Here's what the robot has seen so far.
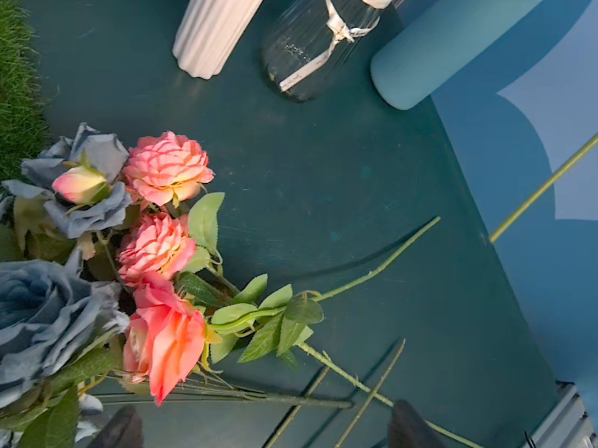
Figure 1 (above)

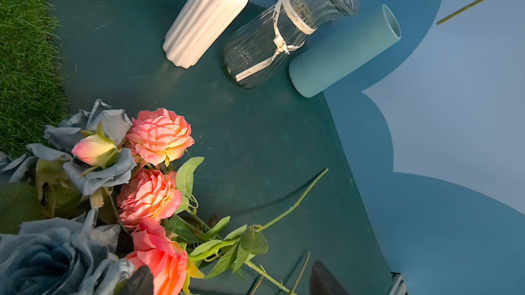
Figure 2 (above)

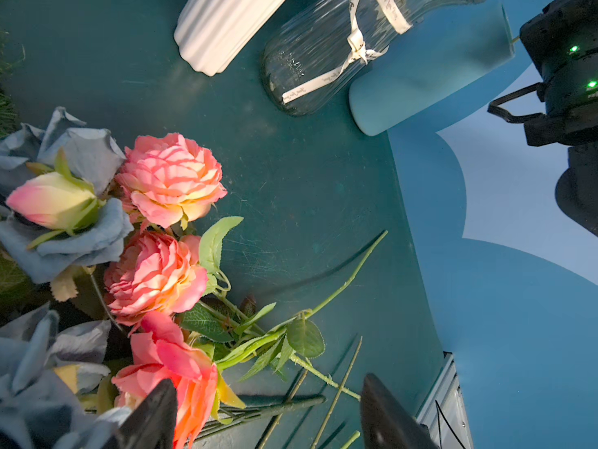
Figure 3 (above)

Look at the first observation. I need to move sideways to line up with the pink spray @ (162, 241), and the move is 7 cm left.
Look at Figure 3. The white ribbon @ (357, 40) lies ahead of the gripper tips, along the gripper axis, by 24 cm.
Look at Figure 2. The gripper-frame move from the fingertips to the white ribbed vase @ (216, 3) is 2 cm left, 9 cm up and 24 cm forward.
